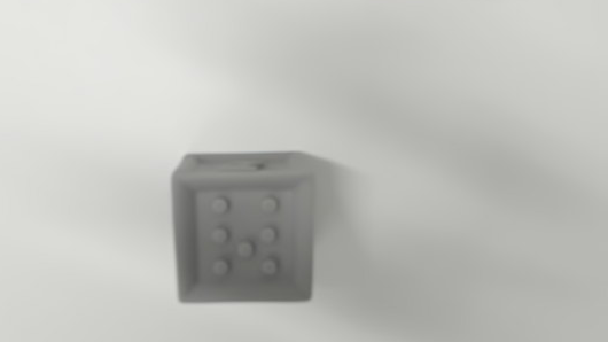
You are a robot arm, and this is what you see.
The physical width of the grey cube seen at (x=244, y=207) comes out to 54 millimetres.
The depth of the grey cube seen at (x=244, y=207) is 226 millimetres.
